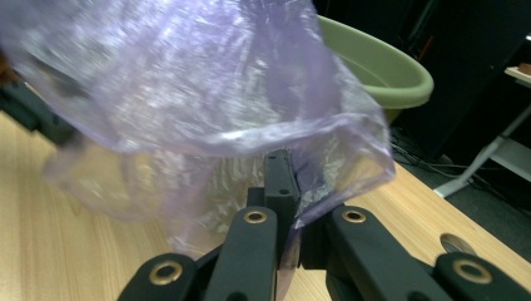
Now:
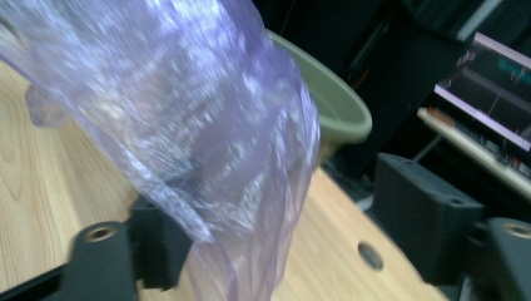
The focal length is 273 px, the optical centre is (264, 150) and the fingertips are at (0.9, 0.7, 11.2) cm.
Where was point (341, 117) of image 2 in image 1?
[393, 84]
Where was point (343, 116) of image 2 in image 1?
[397, 82]
